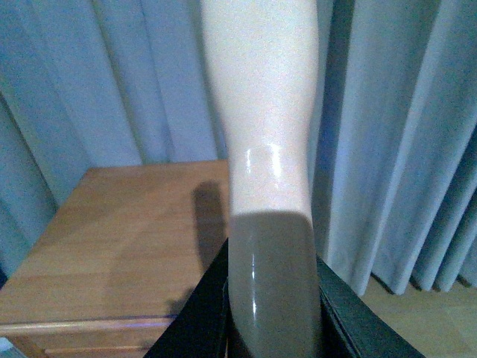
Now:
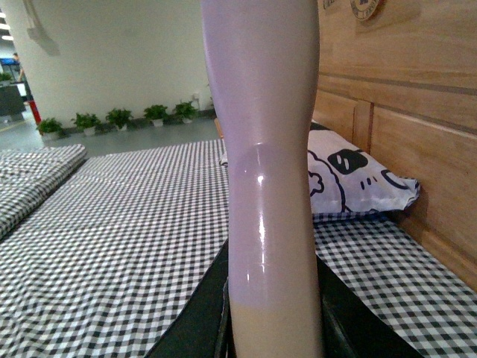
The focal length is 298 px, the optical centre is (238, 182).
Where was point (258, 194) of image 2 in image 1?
moved
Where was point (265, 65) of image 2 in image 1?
moved
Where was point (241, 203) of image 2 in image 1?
moved
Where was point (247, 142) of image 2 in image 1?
moved
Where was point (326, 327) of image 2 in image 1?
on the gripper
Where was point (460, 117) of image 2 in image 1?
out of view
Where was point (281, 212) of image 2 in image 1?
moved
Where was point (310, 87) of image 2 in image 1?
moved
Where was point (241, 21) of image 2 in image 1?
moved
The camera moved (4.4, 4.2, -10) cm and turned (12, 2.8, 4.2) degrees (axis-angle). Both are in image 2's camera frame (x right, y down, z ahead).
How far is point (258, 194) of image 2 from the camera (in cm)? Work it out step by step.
Same point in image 1: it moved, so can't triangulate
Depth by eye ≈ 8.0 cm
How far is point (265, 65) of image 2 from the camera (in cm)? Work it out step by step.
Same point in image 1: it moved, so can't triangulate
Depth by eye ≈ 9.1 cm
